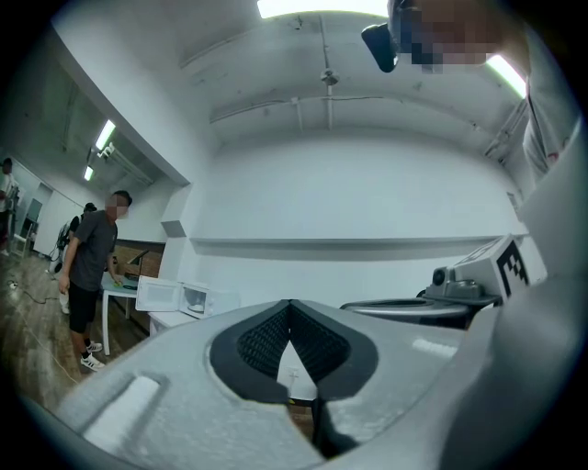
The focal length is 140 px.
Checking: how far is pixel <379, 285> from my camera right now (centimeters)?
Around 100.0 centimeters.
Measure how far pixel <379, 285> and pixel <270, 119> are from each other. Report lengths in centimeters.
About 239.4 centimeters, straight-line.
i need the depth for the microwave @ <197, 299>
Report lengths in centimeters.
Looks like 113.0 centimeters.
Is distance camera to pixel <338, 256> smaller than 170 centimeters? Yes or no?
yes
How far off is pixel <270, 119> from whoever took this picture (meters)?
Maybe 1.641 meters.
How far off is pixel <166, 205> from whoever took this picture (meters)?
Roughly 1.868 meters.
